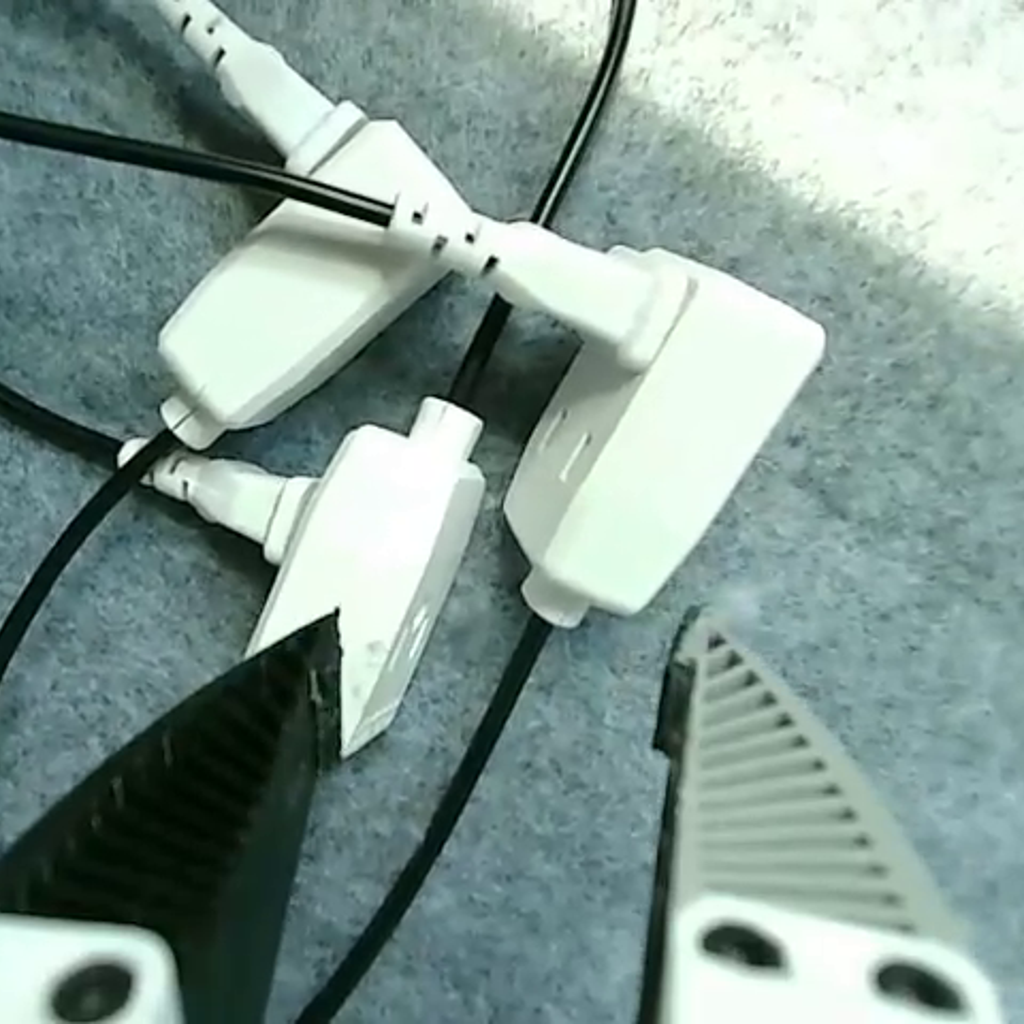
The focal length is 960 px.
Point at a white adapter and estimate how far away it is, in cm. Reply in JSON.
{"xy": [636, 457], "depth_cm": 12.6}
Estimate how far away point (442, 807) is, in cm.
16.3
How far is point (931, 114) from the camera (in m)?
0.146
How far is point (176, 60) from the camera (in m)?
0.158
